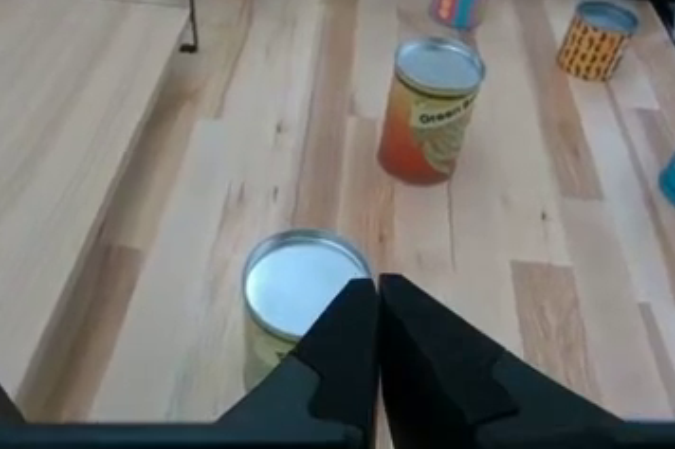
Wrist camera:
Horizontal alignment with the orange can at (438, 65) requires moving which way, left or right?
Horizontally, the orange can at (438, 65) is offset from the gripper to the right.
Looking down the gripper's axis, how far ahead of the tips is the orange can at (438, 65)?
The approach depth from the fingertips to the orange can at (438, 65) is about 36.1cm.
